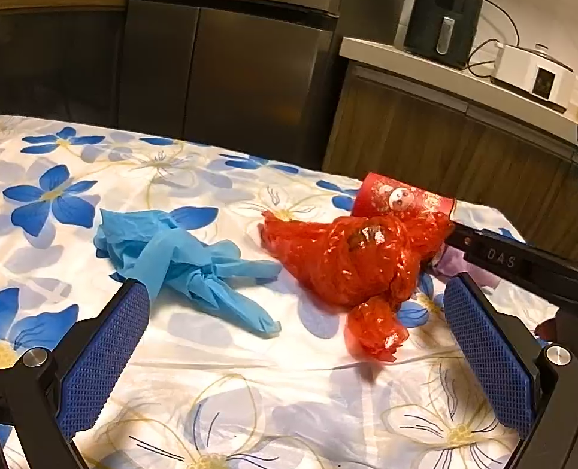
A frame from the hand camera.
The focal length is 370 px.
Prompt: Let me know whether the spot at (321, 196) is farther from the camera than 22 inches.
Response: No

Prompt: So which is further, the spot at (283, 464) or the spot at (331, 162)?
Response: The spot at (331, 162)

Prompt: is the spot at (429, 362) closer than 13 inches to the camera
Response: Yes

